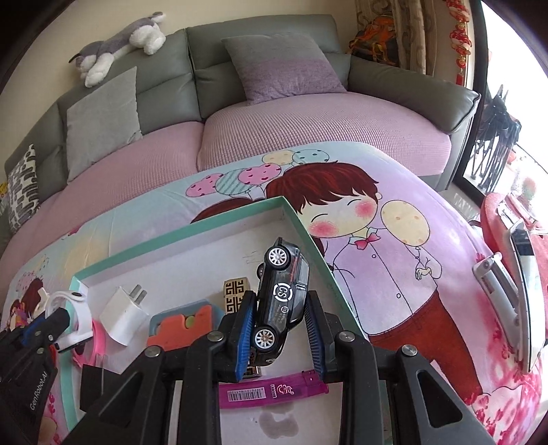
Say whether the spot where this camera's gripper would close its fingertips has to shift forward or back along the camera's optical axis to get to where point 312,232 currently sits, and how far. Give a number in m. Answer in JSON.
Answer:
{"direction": "forward", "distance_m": 0.079}

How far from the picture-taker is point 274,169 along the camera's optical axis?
0.29 meters

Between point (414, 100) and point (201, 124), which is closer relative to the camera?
point (414, 100)

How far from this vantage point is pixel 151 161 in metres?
0.43

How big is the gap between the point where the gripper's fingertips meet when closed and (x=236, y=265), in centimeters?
7.8

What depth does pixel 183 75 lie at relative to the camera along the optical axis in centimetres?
63.6

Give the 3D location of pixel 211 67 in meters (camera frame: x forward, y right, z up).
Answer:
(0.635, -0.282, 0.742)

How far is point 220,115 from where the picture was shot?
63.2 centimetres

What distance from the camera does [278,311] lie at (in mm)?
99

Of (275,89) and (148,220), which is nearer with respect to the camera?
(148,220)

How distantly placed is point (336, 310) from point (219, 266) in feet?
0.38

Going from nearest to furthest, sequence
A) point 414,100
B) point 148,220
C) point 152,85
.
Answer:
1. point 148,220
2. point 414,100
3. point 152,85

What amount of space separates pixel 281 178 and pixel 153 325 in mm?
228

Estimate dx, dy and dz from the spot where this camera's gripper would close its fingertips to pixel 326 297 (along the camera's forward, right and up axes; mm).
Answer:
(28, 37, -7)

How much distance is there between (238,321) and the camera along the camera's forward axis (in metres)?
0.09

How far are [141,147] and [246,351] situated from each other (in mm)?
691

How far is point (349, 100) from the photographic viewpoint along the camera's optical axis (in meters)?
0.56

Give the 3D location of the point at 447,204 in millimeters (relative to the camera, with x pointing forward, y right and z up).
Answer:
(213, 230, 51)

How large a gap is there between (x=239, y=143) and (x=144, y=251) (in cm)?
31.4

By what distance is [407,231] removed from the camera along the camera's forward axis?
0.19m

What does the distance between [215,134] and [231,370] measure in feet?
1.78

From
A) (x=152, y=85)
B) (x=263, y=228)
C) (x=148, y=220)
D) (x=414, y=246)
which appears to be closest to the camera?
(x=414, y=246)

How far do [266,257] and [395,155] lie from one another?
50.2 centimetres

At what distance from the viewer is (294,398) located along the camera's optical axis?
10.9cm

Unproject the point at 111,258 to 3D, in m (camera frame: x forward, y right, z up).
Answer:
(0.184, -0.188, -0.019)

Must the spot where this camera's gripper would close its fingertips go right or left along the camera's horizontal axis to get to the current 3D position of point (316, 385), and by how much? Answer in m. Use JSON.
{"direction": "right", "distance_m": 0.025}

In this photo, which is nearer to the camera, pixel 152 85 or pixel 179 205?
pixel 179 205
